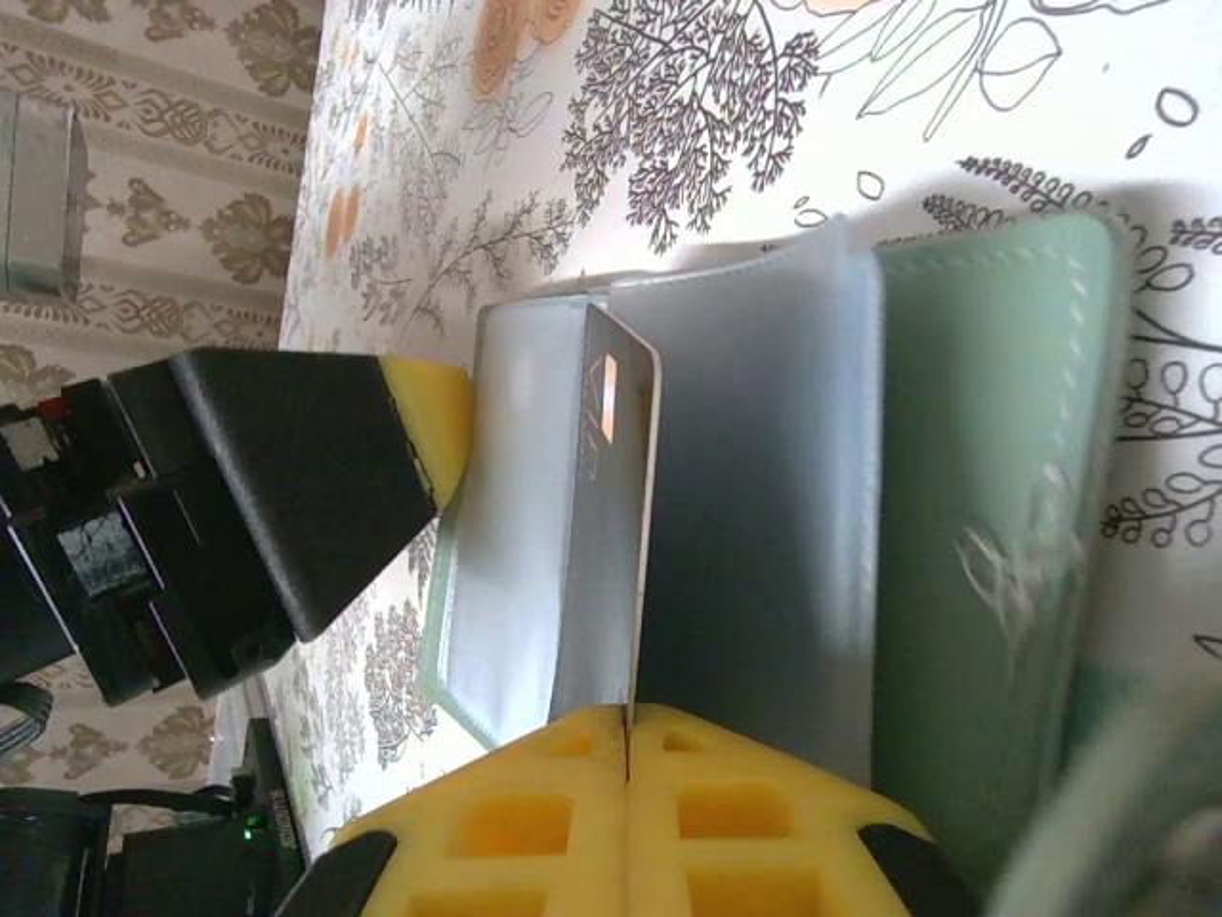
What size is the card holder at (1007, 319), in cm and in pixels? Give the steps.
Physical size ≈ 6.5 cm
Edge pixels: (995, 874), (1005, 228)
Size in pixels = √((1005 − 995)² + (874 − 228)²) = 646 px
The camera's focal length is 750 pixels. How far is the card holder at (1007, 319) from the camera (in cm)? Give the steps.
Depth = focal length × physical size ÷ size in pixels = 750 × 6.5 ÷ 646 = 7.5 cm
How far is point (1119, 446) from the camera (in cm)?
6.9
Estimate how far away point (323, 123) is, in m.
0.457
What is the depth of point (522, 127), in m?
0.196
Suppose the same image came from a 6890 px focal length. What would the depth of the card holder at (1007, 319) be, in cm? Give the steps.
Depth = focal length × physical size ÷ size in pixels = 6890 × 6.5 ÷ 646 = 69.3 cm
